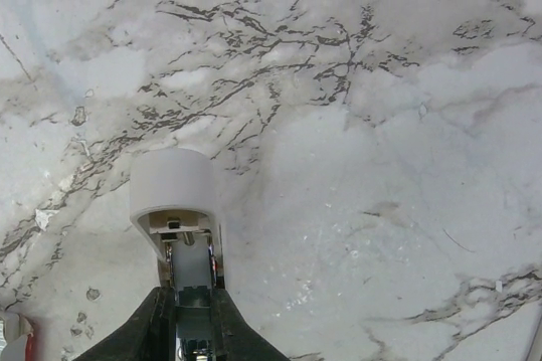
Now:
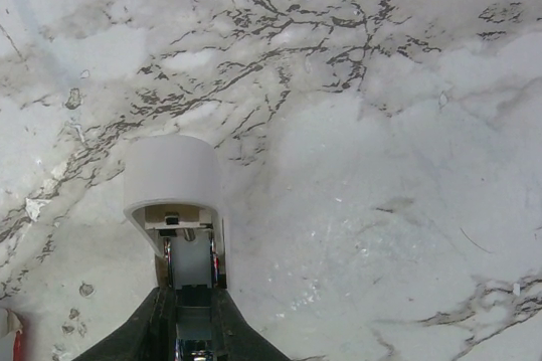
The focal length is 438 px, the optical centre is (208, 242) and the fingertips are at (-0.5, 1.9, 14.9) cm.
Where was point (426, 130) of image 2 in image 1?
[409, 138]
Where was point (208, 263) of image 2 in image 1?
[207, 266]
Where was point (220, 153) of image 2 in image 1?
[216, 163]
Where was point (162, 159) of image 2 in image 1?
[163, 170]
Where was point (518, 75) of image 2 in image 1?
[492, 86]
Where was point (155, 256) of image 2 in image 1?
[157, 261]
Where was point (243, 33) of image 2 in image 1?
[235, 53]
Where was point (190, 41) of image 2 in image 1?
[186, 61]
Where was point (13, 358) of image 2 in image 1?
[25, 360]
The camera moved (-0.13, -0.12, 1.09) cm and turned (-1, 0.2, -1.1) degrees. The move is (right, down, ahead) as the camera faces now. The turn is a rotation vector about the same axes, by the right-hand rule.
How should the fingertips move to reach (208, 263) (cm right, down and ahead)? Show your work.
Same point in image 1: (207, 266)
Lens distortion: small
With the camera's turn undone = (207, 266) rotated by (1, -0.2, 1.1) degrees = (205, 258)
Shift in y = 258 - 263 = -5 px, too small to triangulate
Depth: about 15.6 cm
Right of the camera = (x - centre x) * depth / focal length = (208 - 208) * 15.6 / 438 = 0.0 cm
Down from the camera = (y - centre y) * depth / focal length = (263 - 242) * 15.6 / 438 = 0.7 cm
From the fingertips = (right, down, depth) - fingertips = (0.0, 0.7, 15.6) - (-0.5, 1.9, 14.9) = (0.5, -1.2, 0.7) cm
If I closed now, would that point be between the fingertips? maybe
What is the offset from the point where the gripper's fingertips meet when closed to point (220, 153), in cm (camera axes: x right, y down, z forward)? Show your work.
Same point in image 1: (216, 163)
Lens distortion: small
With the camera's turn undone = (216, 163) rotated by (1, -0.2, 1.1) degrees = (216, 155)
Shift in x = 216 - 220 = -4 px, too small to triangulate
Depth: about 16.1 cm
Right of the camera = (x - centre x) * depth / focal length = (220 - 208) * 16.1 / 438 = 0.4 cm
Down from the camera = (y - centre y) * depth / focal length = (153 - 242) * 16.1 / 438 = -3.3 cm
From the fingertips = (right, down, depth) - fingertips = (0.4, -3.3, 16.1) - (-0.5, 1.9, 14.9) = (0.9, -5.2, 1.2) cm
If I closed now, would that point be between the fingertips? no
